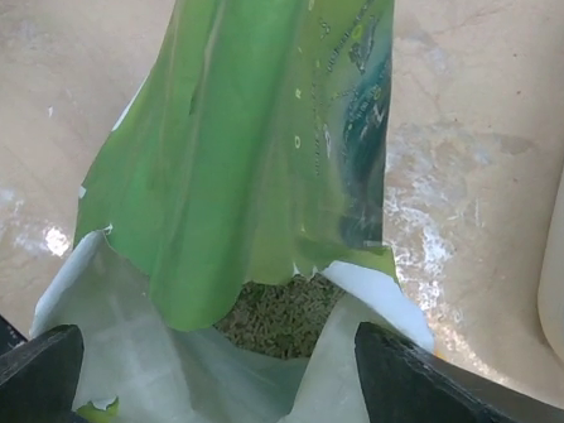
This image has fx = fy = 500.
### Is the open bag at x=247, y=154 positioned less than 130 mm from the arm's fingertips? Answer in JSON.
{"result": true}

